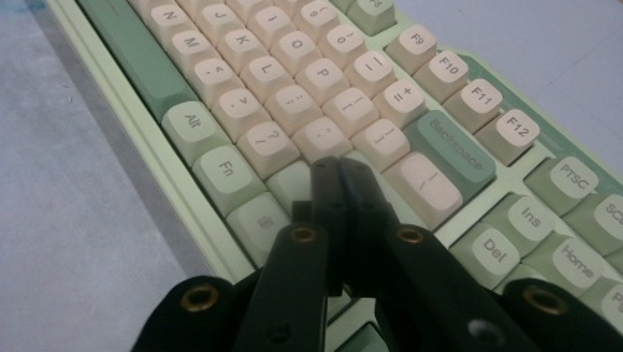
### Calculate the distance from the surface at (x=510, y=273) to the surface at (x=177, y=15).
16.7 cm.

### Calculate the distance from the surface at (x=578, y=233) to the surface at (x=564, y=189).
1.8 cm.

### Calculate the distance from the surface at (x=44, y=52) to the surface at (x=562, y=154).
24.2 cm.

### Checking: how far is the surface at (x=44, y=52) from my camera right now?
15.5 cm.

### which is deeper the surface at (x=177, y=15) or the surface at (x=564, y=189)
The surface at (x=177, y=15).

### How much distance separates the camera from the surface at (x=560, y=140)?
13.7 cm.

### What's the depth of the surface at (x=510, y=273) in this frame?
10.9 cm.

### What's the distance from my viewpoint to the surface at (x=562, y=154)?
13.3 cm.

